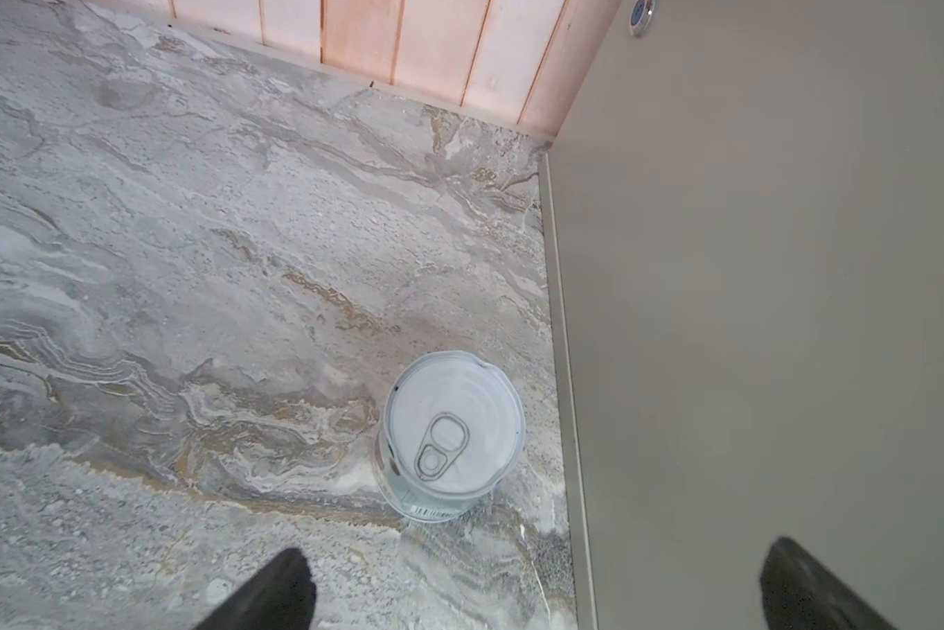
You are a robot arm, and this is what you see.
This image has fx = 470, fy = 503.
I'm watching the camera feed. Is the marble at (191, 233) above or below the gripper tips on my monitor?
The marble at (191, 233) appears above the gripper tips in the photo.
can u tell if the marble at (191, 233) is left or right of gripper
Left, no doubt.
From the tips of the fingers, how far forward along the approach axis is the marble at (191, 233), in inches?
9.1 in from the fingertips.
